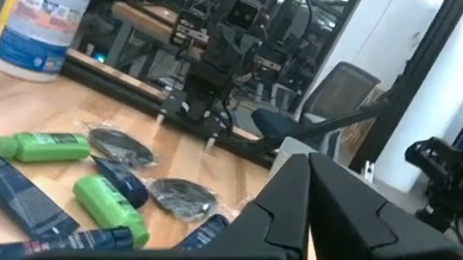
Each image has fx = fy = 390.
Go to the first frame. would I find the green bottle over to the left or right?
Left.
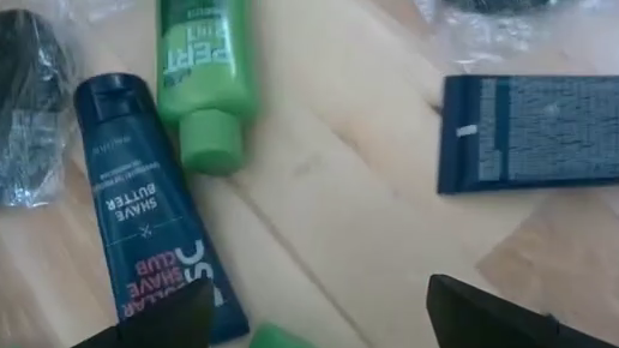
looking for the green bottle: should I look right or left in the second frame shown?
Left.
